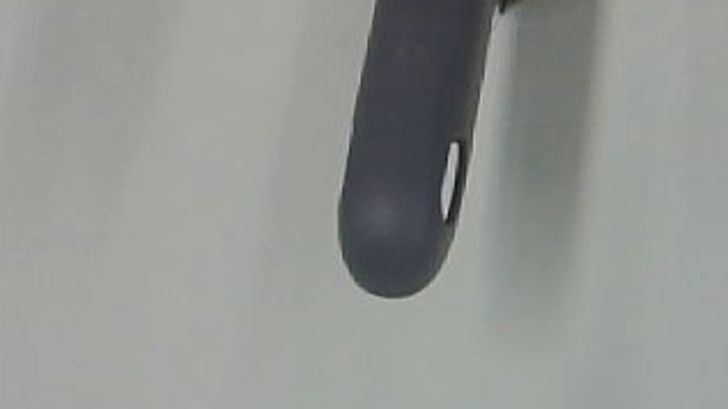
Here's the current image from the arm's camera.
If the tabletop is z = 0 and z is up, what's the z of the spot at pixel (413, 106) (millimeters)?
134 millimeters.
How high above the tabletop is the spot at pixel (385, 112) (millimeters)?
134 millimeters.
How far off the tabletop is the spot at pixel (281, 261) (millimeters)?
0 millimeters.
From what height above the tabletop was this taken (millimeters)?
385 millimeters.
